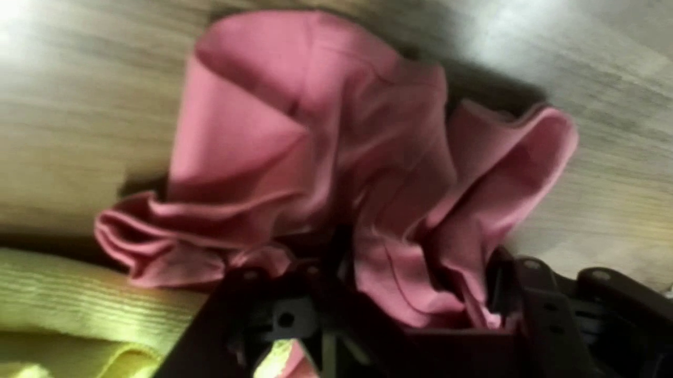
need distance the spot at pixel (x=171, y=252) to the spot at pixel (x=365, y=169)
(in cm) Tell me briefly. Roughly 6.9cm in a straight line.
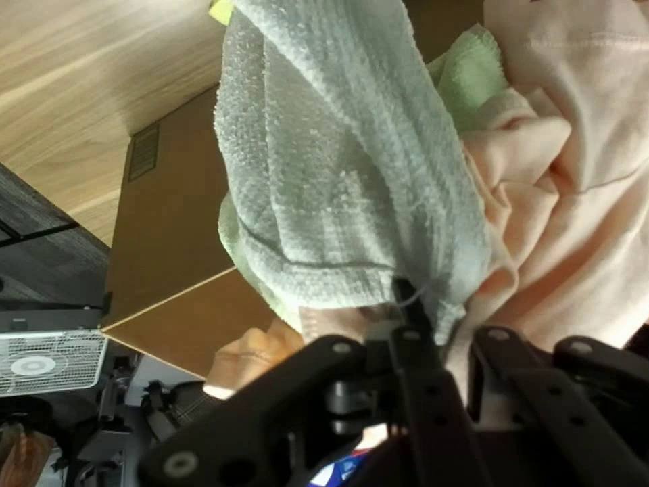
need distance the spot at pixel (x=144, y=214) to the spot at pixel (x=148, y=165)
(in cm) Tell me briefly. Roughly 7.5cm in a straight line.
